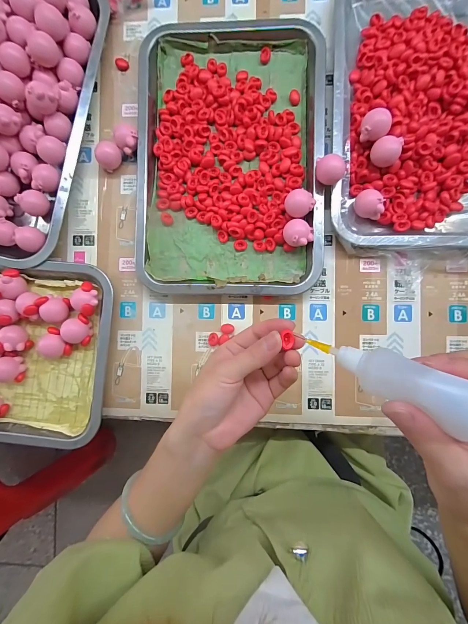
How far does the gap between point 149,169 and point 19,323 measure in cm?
24.3

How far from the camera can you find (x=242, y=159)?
0.340 meters

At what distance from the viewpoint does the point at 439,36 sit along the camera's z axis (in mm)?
312

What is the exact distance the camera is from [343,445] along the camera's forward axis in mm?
393

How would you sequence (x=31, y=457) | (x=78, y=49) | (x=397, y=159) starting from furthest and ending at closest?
1. (x=31, y=457)
2. (x=78, y=49)
3. (x=397, y=159)

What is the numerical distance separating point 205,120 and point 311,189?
150 millimetres

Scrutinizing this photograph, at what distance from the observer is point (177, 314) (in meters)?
0.346

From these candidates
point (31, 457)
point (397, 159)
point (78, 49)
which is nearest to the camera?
point (397, 159)

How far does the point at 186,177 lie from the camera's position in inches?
13.44

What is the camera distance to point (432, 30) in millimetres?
316

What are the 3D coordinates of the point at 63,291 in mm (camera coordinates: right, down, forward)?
(-210, -25, 355)

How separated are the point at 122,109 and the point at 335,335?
1.241 ft

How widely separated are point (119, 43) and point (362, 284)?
41.8cm

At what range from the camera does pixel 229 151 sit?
1.111 ft

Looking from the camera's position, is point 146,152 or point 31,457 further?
point 31,457

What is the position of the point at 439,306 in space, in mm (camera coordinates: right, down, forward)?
(234, -6, 328)

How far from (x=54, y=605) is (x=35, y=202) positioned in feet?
1.191

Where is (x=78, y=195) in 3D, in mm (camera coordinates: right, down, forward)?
(-192, -144, 357)

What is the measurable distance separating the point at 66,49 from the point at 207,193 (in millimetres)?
233

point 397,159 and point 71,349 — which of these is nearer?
point 397,159

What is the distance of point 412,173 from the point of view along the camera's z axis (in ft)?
1.043

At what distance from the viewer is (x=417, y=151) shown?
0.310 meters

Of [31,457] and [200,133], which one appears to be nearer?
[200,133]
